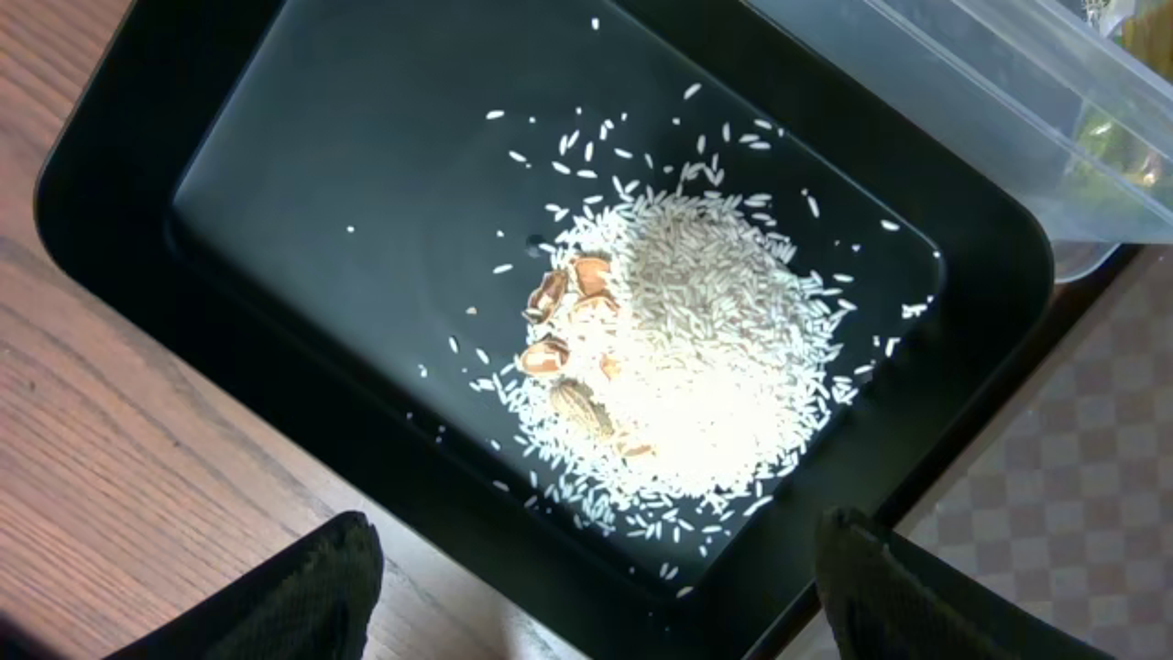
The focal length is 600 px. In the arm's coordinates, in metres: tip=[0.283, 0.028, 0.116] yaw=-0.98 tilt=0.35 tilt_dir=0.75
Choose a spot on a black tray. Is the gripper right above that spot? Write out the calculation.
Black tray: at (303, 308)
Where the gripper would land: (608, 390)
Offset right in the image ~ -0.116 m
Offset up in the image ~ 0.028 m
Image right, in the arm's axes = (cos(yaw), sin(yaw)) = (cos(-0.98), sin(-0.98)) = (0.557, -0.830)
Image up, in the arm's axes = (-sin(yaw), cos(yaw)) = (0.830, 0.557)
Move = offset right * image right + offset up * image up = -0.116 * (0.557, -0.830) + 0.028 * (0.830, 0.557) = (-0.041, 0.112) m
Goal = tip + move = (0.283, 0.028) + (-0.041, 0.112) = (0.242, 0.140) m
Length of the move = sqrt((-0.041)**2 + 0.112**2) = 0.119 m
Lined up (within 0.02 m)? 0.119 >= 0.02, so no
